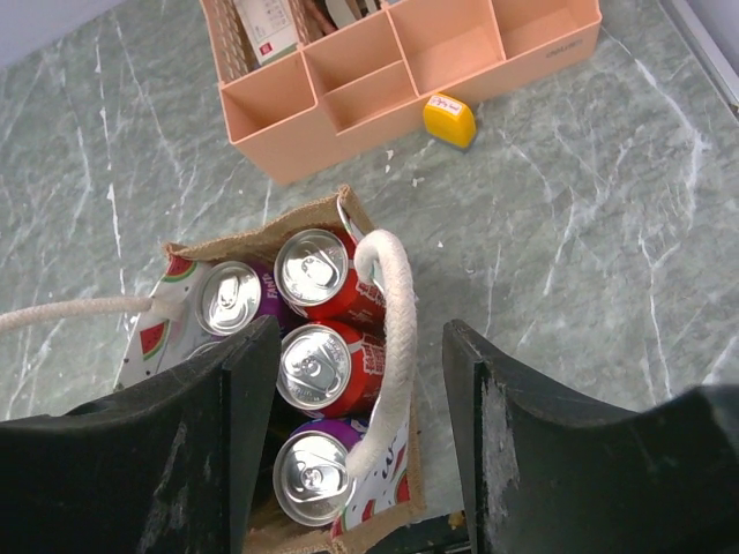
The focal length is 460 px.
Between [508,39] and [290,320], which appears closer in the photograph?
[290,320]

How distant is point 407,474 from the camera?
35.7 cm

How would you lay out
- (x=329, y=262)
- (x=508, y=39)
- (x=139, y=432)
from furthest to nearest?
(x=508, y=39)
(x=329, y=262)
(x=139, y=432)

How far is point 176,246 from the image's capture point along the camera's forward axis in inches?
11.91

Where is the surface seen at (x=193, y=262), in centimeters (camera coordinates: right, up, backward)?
(-13.0, 0.8, -31.7)

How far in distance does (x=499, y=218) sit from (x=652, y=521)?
1.214 feet

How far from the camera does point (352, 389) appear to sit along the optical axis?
11.22 inches

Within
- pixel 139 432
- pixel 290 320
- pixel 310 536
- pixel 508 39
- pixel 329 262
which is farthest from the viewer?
pixel 508 39

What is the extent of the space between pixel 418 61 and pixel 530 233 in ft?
0.64

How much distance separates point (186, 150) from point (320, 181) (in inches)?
7.02

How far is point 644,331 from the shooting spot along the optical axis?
1.132 ft

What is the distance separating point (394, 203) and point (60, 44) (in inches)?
22.02

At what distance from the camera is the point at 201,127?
0.52 metres

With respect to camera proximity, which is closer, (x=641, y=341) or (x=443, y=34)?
(x=641, y=341)

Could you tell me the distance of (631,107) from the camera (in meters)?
0.39

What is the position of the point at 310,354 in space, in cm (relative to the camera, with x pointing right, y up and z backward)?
(-4.4, -5.2, -29.2)

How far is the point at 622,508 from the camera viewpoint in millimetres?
47

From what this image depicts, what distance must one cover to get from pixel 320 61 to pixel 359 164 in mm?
99

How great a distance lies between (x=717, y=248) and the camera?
1.131ft

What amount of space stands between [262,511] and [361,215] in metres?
0.20

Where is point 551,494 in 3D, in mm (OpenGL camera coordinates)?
(25, -31, -64)

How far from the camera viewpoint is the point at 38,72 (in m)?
0.62

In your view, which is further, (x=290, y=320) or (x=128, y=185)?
(x=128, y=185)
